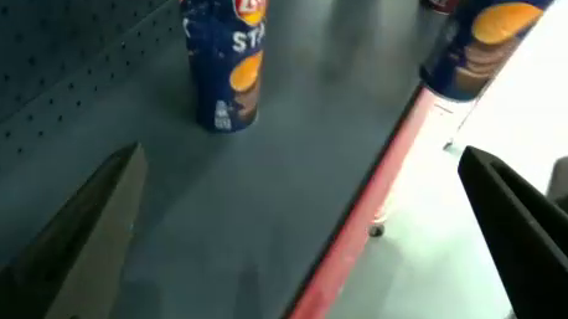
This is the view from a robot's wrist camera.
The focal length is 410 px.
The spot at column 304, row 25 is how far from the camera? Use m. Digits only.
0.54

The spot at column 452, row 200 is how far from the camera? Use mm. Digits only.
1527

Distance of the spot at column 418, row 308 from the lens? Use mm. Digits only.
1259

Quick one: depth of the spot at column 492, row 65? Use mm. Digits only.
369

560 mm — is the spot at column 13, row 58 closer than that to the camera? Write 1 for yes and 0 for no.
1

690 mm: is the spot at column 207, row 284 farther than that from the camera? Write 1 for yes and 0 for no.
0

